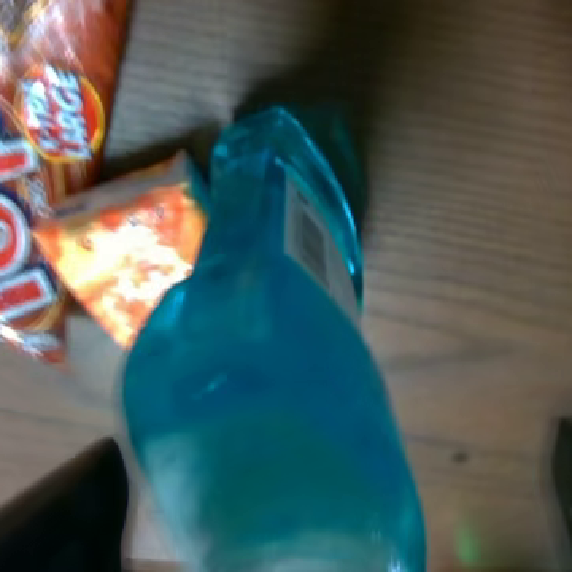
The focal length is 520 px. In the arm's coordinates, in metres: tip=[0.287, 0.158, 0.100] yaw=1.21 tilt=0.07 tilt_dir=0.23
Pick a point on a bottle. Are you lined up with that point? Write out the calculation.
Bottle: at (267, 444)
Going straight down, the gripper lands at: (314, 235)
Gap right in the image: about -0.008 m
Gap up in the image: about 0.022 m (measured in the arm's xy plane; from this camera angle, the point appears below the landing spot)
Image right, in the arm's axes = (cos(yaw), sin(yaw)) = (cos(1.21), sin(1.21)) = (0.353, 0.936)
Image up, in the arm's axes = (-sin(yaw), cos(yaw)) = (-0.936, 0.353)
Move = gap right * image right + gap up * image up = -0.008 * (0.353, 0.936) + 0.022 * (-0.936, 0.353) = (-0.023, 0.000) m
Goal = tip + move = (0.287, 0.158) + (-0.023, 0.000) = (0.264, 0.158) m
Distance to move = sqrt((-0.023)^2 + 0.000^2) = 0.023 m
Lined up (within 0.02 m)? 0.023 >= 0.02, so no
